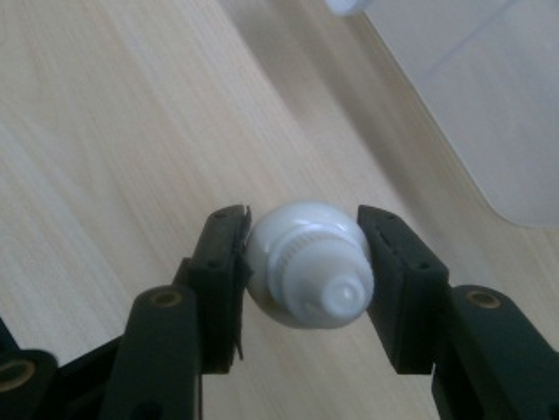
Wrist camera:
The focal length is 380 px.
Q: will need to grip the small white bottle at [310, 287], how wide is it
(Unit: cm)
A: 2.7 centimetres.
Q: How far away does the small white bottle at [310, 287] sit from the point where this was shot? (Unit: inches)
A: 2.9 inches.
